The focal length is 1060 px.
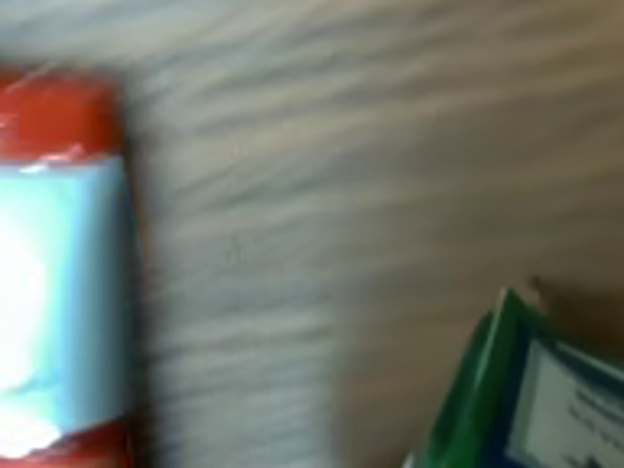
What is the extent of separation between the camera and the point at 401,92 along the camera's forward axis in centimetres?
8.7

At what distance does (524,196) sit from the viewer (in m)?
0.09

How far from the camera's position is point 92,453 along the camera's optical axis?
104 millimetres

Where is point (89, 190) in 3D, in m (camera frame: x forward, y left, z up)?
(0.095, 0.018, 0.004)

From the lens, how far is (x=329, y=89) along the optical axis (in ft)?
0.29

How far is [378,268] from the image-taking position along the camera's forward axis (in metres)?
0.09

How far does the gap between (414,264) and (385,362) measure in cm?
1.1

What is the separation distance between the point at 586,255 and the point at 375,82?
23 millimetres

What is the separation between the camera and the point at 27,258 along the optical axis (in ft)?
0.32

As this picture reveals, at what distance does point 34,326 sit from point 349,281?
1.08 inches

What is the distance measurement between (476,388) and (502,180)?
0.02 meters

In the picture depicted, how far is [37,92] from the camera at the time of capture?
95 millimetres

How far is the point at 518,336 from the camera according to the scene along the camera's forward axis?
3.29 inches

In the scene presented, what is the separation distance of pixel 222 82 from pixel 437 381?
3.3cm

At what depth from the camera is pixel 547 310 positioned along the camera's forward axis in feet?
0.30

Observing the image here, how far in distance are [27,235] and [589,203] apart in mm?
48

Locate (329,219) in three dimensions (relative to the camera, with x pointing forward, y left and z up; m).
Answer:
(0.094, -0.002, 0.001)

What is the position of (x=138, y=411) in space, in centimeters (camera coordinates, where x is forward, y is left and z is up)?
(10.9, 1.6, -1.7)
